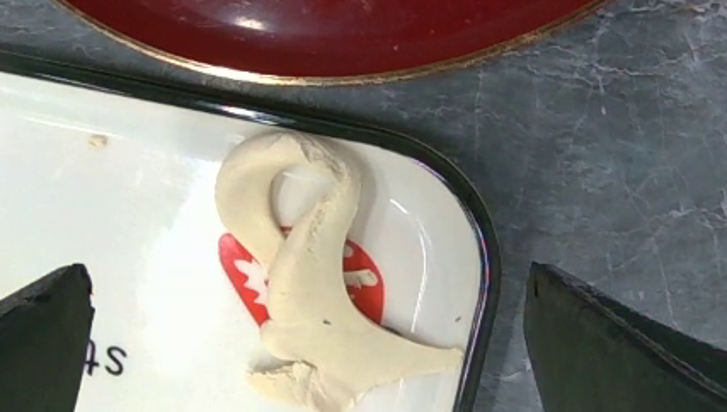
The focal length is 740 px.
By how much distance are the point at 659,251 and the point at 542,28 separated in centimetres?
8.0

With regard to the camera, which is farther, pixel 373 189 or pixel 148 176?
pixel 148 176

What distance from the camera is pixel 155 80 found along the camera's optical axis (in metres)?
0.248

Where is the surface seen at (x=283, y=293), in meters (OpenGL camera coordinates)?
(-0.026, -0.028, -0.236)

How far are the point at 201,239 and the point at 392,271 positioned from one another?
0.067 m

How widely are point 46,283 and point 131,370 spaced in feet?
0.493

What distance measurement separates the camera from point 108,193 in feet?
0.839

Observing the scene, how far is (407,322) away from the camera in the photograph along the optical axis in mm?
241

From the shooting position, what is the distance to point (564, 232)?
233 millimetres

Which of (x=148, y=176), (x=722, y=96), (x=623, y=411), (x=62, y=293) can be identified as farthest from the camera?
(x=148, y=176)

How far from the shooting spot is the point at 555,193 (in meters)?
0.232

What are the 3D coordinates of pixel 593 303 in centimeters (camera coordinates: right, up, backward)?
(3.6, -1.5, -11.9)

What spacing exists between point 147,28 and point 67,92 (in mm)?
43

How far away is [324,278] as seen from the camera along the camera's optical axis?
9.20 inches

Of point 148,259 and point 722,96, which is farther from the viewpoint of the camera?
point 148,259

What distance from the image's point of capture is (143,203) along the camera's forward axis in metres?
0.254

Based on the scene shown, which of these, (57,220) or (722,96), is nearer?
(722,96)

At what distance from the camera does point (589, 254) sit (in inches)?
9.18

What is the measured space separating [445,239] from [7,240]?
163mm

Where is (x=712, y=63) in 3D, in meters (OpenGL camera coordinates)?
(0.100, 0.041, -0.219)

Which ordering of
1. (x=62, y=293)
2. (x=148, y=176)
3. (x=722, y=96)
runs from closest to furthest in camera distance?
1. (x=62, y=293)
2. (x=722, y=96)
3. (x=148, y=176)

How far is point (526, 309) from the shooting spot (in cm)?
15.1

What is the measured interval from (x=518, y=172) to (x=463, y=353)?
0.058 m
